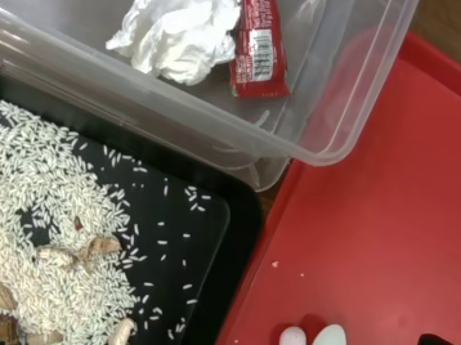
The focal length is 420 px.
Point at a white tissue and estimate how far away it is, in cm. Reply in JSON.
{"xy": [174, 39], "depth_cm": 26.1}
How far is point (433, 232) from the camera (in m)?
0.349
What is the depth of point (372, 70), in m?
0.220
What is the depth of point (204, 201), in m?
0.299
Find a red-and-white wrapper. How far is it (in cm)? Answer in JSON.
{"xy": [259, 65], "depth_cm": 28.0}
